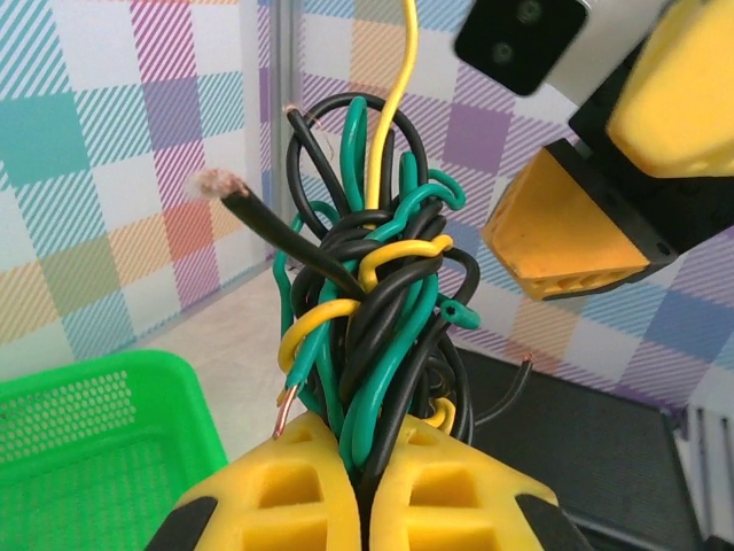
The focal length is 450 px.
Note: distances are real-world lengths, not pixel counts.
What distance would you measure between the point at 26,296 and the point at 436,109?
59.0 cm

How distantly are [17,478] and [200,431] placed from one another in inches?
8.50

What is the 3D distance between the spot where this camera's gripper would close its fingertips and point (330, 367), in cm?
2.3

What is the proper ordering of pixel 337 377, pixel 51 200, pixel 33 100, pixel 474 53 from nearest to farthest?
pixel 337 377 < pixel 474 53 < pixel 33 100 < pixel 51 200

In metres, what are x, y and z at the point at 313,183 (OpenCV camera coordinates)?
(-0.087, -0.173, 0.834)

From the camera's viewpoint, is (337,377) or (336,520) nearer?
(336,520)

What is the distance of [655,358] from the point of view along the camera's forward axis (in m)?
0.65

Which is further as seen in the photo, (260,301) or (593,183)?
(260,301)

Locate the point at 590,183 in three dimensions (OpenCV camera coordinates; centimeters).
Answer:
(8.6, -3.5, 16.8)

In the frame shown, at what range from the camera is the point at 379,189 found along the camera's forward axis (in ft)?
0.32

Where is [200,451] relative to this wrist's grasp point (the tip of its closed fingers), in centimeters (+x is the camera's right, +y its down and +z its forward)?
(-15.3, 13.1, 33.3)

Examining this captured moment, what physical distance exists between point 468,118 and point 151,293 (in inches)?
21.19

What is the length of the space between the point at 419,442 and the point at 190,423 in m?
0.43

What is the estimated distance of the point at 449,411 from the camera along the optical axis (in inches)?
4.13

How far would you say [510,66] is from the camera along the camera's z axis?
0.18m

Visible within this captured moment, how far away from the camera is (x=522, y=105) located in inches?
23.69

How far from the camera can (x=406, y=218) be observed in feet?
0.30

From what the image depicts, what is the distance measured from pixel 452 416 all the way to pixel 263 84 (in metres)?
0.75

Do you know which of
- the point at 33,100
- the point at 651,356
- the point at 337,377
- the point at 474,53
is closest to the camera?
the point at 337,377

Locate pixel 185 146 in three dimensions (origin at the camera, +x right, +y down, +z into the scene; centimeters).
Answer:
(-25.4, -18.9, 64.9)

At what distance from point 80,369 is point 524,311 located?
616 mm

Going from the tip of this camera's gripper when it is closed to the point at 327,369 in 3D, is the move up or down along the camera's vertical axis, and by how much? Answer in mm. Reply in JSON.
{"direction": "up", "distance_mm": 19}

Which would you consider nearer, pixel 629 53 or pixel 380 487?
pixel 380 487

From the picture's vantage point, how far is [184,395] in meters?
0.47

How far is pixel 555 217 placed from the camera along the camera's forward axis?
15.3cm

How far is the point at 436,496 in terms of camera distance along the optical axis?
0.07 meters

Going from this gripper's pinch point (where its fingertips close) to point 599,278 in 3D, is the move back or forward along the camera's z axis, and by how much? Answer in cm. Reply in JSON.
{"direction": "forward", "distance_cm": 6.3}
